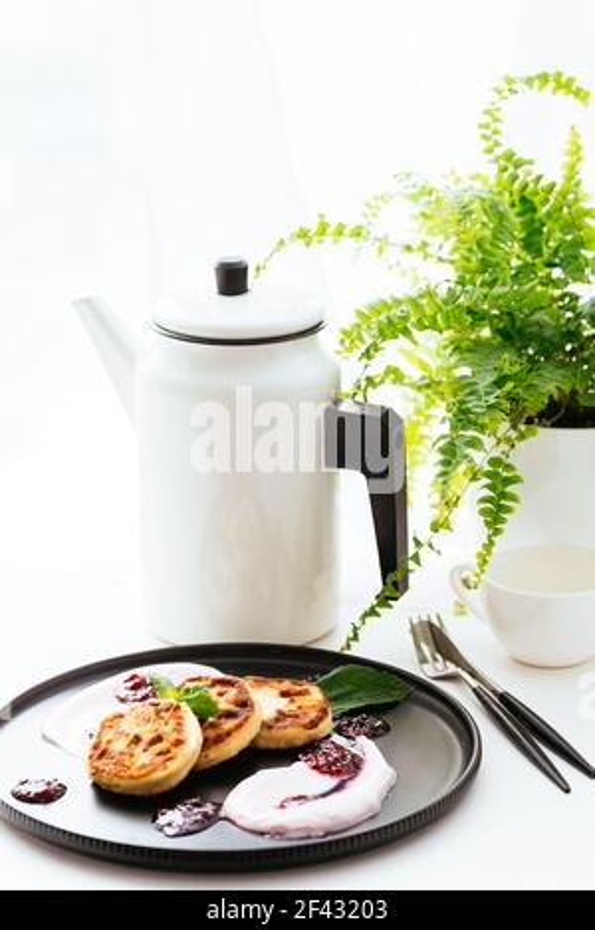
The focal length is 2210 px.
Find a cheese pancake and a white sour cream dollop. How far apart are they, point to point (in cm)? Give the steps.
Cheese pancake: pixel (145, 748), depth ≈ 112.3 cm
White sour cream dollop: pixel (314, 794), depth ≈ 111.1 cm
Gap in the image plane ≈ 8.8 cm
Depth gap = 112.3 − 111.1 = 1.2 cm
Straight-line distance = √(gap in the image plane² + depth gap²) = √(8.8² + 1.2²) = 8.9 cm
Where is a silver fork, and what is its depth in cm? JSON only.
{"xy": [480, 693], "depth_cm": 122.4}
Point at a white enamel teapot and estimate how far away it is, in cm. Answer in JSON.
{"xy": [246, 461], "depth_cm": 124.7}
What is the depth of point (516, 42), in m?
1.62
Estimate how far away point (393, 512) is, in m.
1.26
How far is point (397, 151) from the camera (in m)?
1.64
